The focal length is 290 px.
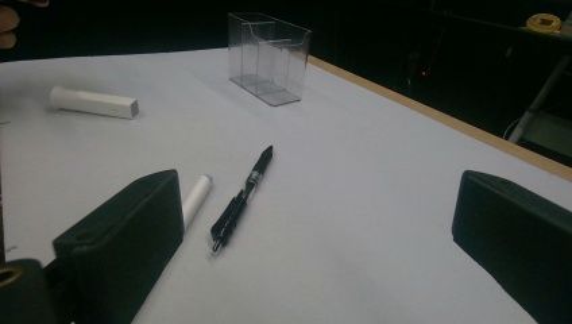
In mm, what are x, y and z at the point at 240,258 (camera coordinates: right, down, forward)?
(-31, 68, 207)

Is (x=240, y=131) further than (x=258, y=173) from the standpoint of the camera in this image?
Yes

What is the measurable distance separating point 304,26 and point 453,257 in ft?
4.903

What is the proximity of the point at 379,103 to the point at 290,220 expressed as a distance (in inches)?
12.15

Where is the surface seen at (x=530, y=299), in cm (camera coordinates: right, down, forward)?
(5.6, 3.1, 6.7)

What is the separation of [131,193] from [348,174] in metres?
0.255

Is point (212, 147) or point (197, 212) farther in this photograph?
point (212, 147)

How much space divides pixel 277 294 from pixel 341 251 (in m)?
0.061

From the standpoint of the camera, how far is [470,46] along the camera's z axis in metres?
1.648

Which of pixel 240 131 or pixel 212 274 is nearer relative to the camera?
pixel 212 274

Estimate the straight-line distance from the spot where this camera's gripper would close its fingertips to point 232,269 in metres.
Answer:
0.117

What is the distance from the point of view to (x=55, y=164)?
265mm

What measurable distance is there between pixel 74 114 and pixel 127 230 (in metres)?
0.355

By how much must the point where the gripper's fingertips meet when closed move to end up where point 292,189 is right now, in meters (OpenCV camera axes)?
(-0.003, 0.017, 0.164)

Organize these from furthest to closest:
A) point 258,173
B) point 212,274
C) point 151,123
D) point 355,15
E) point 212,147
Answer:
point 355,15
point 151,123
point 212,147
point 258,173
point 212,274

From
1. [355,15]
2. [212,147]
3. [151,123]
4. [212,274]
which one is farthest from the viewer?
[355,15]

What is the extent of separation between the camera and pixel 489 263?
0.078 m

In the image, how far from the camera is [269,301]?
0.183 m

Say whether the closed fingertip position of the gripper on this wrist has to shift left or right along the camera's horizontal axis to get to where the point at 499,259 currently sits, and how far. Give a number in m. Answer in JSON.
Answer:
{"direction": "right", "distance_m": 0.045}

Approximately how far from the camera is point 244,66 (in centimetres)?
43.7

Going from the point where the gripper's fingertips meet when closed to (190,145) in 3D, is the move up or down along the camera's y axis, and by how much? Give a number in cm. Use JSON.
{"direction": "up", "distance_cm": 2.7}

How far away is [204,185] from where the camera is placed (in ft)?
0.819

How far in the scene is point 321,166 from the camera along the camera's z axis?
0.312 meters

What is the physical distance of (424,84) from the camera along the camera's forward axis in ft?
6.510

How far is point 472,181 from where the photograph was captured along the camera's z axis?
8.1 cm

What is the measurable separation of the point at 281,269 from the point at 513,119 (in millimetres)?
1761

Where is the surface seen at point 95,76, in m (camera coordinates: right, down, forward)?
(-0.282, -0.129, 0.431)
